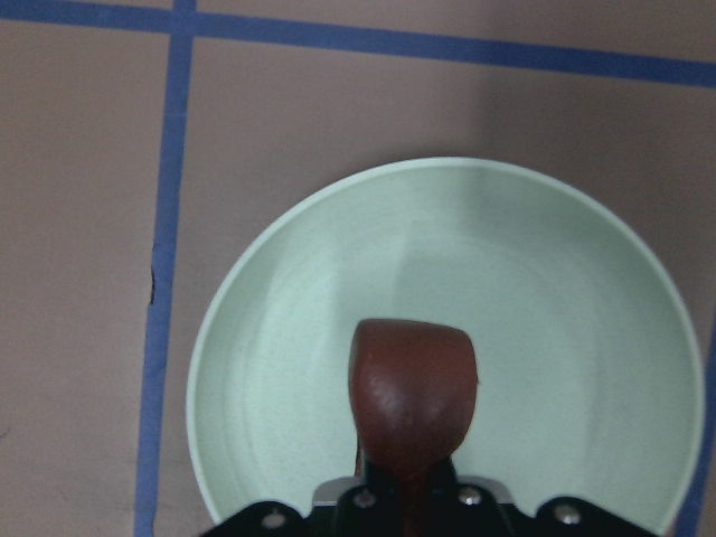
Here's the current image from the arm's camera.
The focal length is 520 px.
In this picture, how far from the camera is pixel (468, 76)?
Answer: 21.2 cm
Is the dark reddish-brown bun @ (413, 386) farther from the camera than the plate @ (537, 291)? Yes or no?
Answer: no
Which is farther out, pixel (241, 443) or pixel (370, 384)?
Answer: pixel (241, 443)
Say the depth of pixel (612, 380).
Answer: 21.7 cm
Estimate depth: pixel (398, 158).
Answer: 21.5 cm
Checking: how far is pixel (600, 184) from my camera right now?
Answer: 21.5 cm
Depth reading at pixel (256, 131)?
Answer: 21.7 cm
